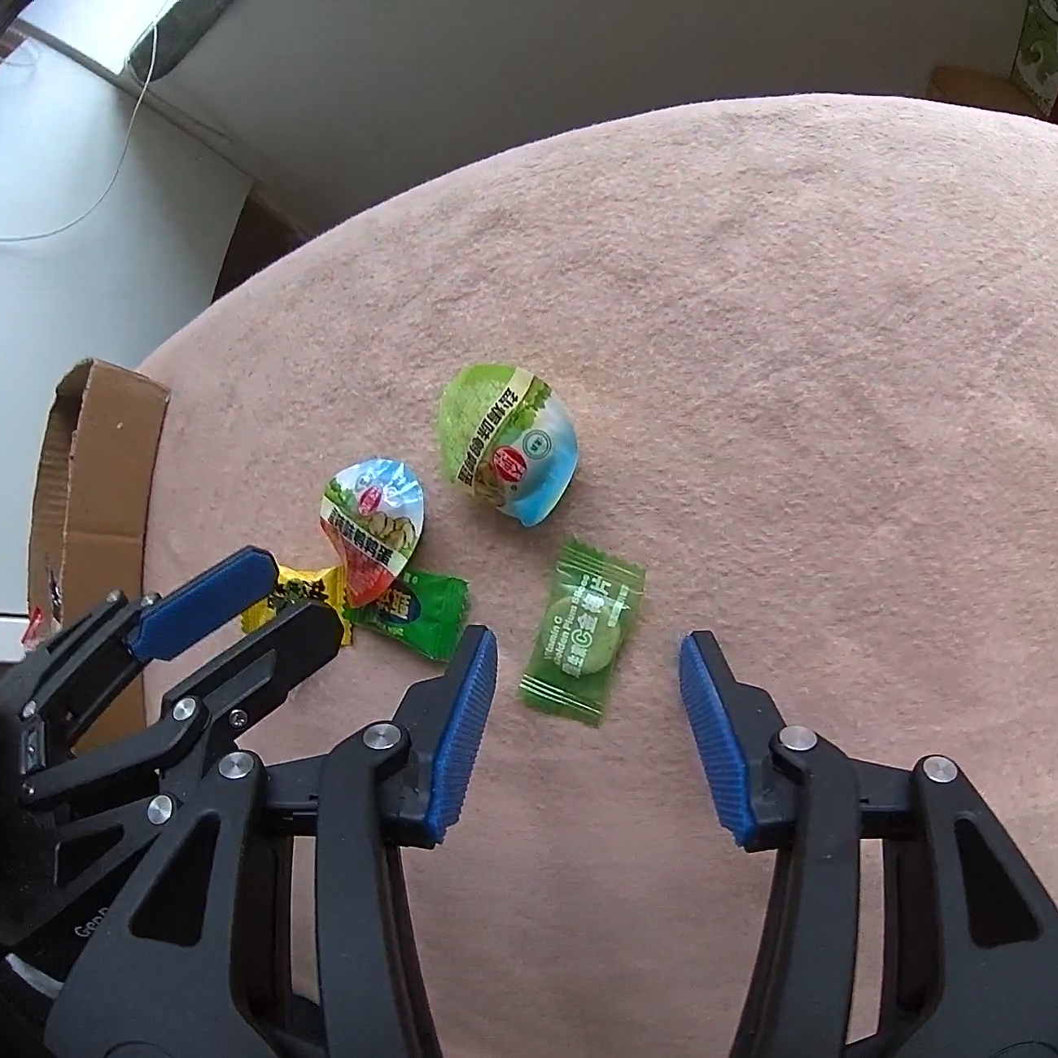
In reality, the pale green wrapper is 2.3 cm wide.
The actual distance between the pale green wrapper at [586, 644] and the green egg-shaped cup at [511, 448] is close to 5.3 cm.
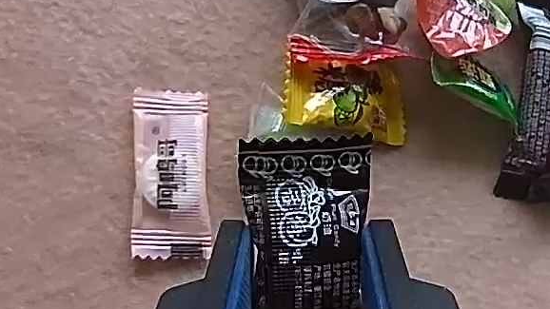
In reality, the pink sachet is 2.0 cm wide.
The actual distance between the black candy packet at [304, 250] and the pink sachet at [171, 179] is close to 5.5 cm.
